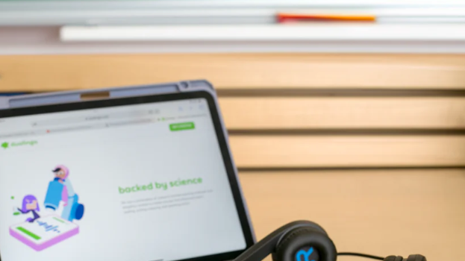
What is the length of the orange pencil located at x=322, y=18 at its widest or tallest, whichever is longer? Roughly 12.2 cm.
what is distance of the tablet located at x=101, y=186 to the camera About 92.8 cm from the camera.
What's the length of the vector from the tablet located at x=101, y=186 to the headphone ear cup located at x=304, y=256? I get 20.3 cm.
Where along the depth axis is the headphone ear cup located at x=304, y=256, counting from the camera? Maybe 87.7 cm.
